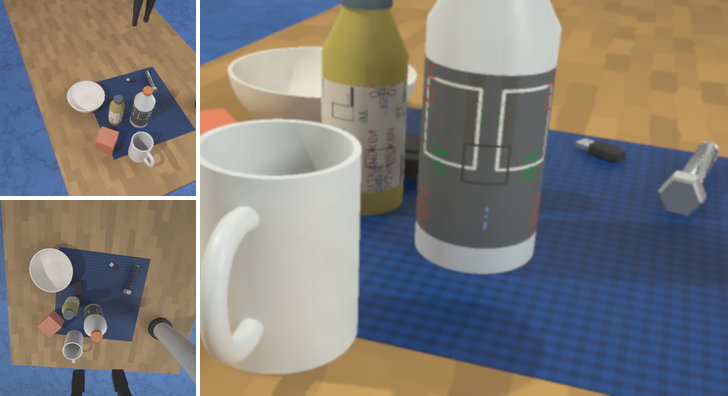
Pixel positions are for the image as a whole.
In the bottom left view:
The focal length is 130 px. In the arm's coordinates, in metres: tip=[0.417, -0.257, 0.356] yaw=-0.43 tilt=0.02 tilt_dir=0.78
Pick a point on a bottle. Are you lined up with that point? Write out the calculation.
Bottle: pixel (94, 322)
Where the gripper would land: (89, 291)
Offset right in the picture ≈ 0.012 m
Offset up in the picture ≈ -0.058 m
Picture right, in the arm's axes = (cos(yaw), sin(yaw)) = (cos(-0.43), sin(-0.43)) = (0.909, -0.417)
Picture up, in the arm's axes = (-sin(yaw), cos(yaw)) = (0.417, 0.909)
Move = offset right · picture right + offset up · picture up = 0.012 · (0.909, -0.417) + (-0.058) · (0.417, 0.909) = (-0.013, -0.058) m
New position = tip + move = (0.417, -0.257) + (-0.013, -0.058) = (0.404, -0.315) m
Length of the move = √((-0.013)² + (-0.058)²) = 0.059 m
Lined up (within 0.02 m)? 0.059 ≥ 0.02, so no
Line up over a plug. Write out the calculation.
Plug: pixel (78, 287)
Where the gripper would land: (89, 291)
Offset right in the picture ≈ -0.036 m
Offset up in the picture ≈ 0.018 m
Picture right, in the arm's axes = (cos(yaw), sin(yaw)) = (cos(-0.43), sin(-0.43)) = (0.909, -0.417)
Picture up, in the arm's axes = (-sin(yaw), cos(yaw)) = (0.417, 0.909)
Move = offset right · picture right + offset up · picture up = -0.036 · (0.909, -0.417) + 0.018 · (0.417, 0.909) = (-0.025, 0.031) m
New position = tip + move = (0.417, -0.257) + (-0.025, 0.031) = (0.392, -0.226) m
Length of the move = √((-0.025)² + 0.031²) = 0.040 m
Lined up before moving (within 0.02 m)? 0.040 ≥ 0.02, so no
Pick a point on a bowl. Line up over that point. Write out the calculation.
Bowl: pixel (51, 270)
Where the gripper would land: (89, 291)
Offset right in the picture ≈ -0.133 m
Offset up in the picture ≈ 0.079 m
Picture right, in the arm's axes = (cos(yaw), sin(yaw)) = (cos(-0.43), sin(-0.43)) = (0.909, -0.417)
Picture up, in the arm's axes = (-sin(yaw), cos(yaw)) = (0.417, 0.909)
Move = offset right · picture right + offset up · picture up = -0.133 · (0.909, -0.417) + 0.079 · (0.417, 0.909) = (-0.088, 0.127) m
New position = tip + move = (0.417, -0.257) + (-0.088, 0.127) = (0.329, -0.130) m
Length of the move = √((-0.088)² + 0.127²) = 0.155 m
Lined up before moving (within 0.02 m)? 0.155 ≥ 0.02, so no
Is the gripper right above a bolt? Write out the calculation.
Bolt: pixel (131, 280)
Where the gripper would land: (89, 291)
Offset right in the picture ≈ 0.150 m
Offset up in the picture ≈ 0.042 m
Picture right, in the arm's axes = (cos(yaw), sin(yaw)) = (cos(-0.43), sin(-0.43)) = (0.909, -0.417)
Picture up, in the arm's axes = (-sin(yaw), cos(yaw)) = (0.417, 0.909)
Move = offset right · picture right + offset up · picture up = 0.150 · (0.909, -0.417) + 0.042 · (0.417, 0.909) = (0.154, -0.024) m
New position = tip + move = (0.417, -0.257) + (0.154, -0.024) = (0.571, -0.281) m
Length of the move = √(0.154² + (-0.024)²) = 0.156 m
Lined up (within 0.02 m)? 0.156 ≥ 0.02, so no
